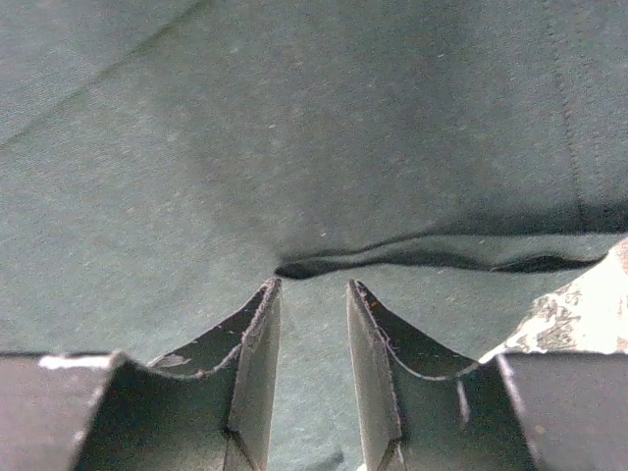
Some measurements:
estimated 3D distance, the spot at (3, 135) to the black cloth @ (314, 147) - 0.123m
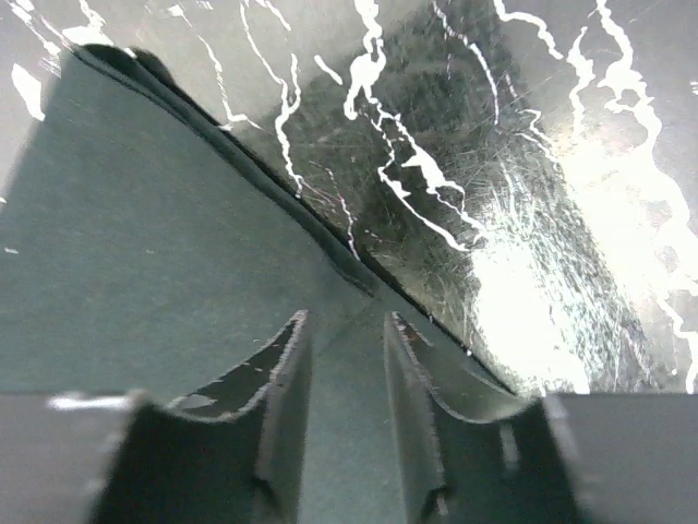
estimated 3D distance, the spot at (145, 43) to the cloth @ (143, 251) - 0.081m
